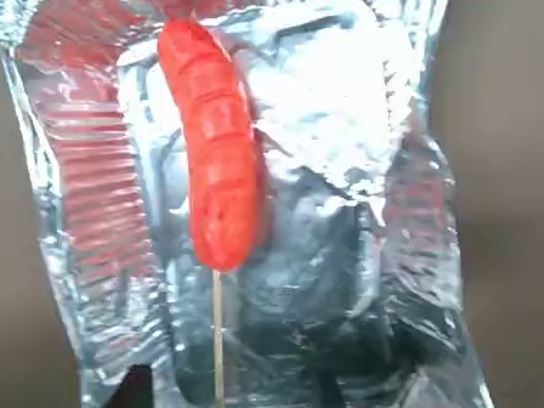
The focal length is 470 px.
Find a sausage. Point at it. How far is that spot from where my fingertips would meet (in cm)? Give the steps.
Where the fingertips would meet: pixel (233, 386), depth: about 15.6 cm
Sausage: pixel (221, 168), depth: about 19.3 cm
Forward = object depth - fingertip depth = 19.3 - 15.6 = 3.7 cm
Right of the fingertips: about -0.7 cm
Down from the fingertips: about -7.7 cm
Straight-line distance = sqrt(forward^2 + right^2 + down^2) = sqrt(3.7^2 + (-0.7)^2 + (-7.7)^2) = 8.6 cm
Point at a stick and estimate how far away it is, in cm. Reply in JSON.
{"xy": [217, 361], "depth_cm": 22.0}
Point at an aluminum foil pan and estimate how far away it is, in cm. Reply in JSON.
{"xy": [414, 277], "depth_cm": 17.3}
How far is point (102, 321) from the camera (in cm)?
18.8
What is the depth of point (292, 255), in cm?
20.9
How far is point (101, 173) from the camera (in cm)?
19.1
